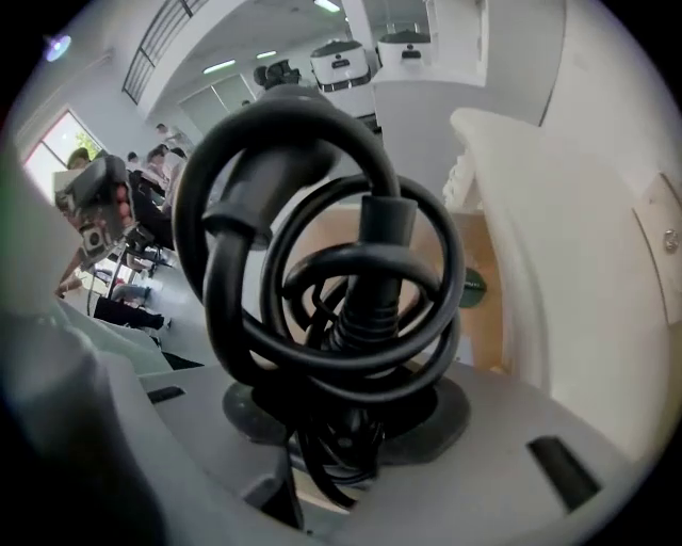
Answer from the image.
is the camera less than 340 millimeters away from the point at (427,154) nope
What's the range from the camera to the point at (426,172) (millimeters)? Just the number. 592
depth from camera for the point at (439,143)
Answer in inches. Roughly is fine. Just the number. 18
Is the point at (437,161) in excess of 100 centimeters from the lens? nope
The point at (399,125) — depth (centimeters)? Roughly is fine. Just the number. 45
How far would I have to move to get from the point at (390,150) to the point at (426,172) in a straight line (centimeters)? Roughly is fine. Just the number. 18
